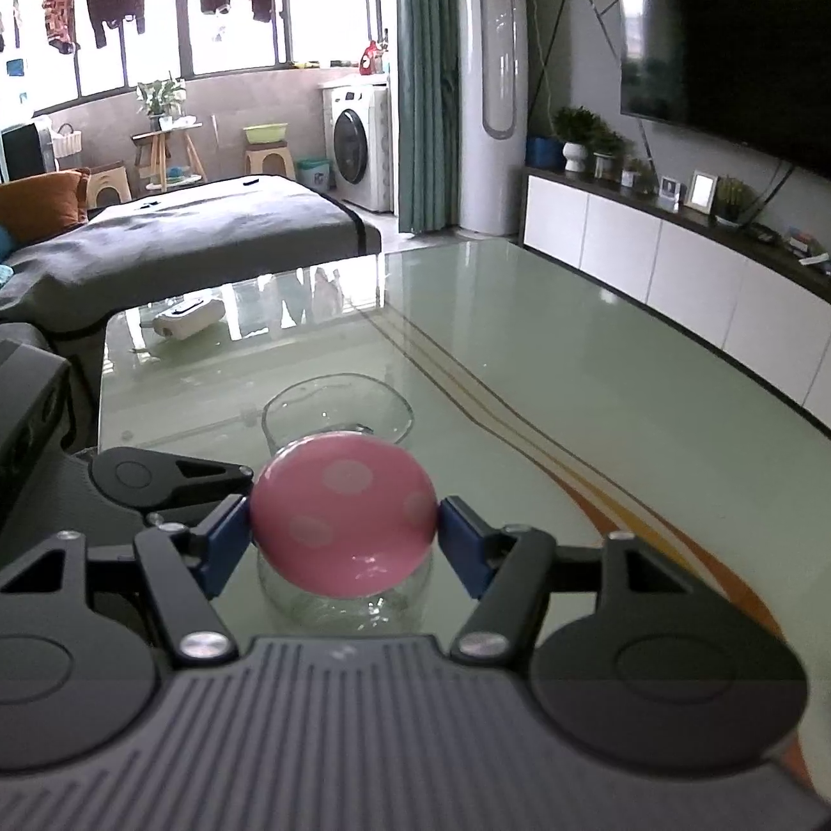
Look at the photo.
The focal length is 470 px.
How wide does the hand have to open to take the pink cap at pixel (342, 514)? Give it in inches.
Around 2.0 in, I'd say.
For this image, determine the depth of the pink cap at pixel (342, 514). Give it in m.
It's about 0.118 m away.
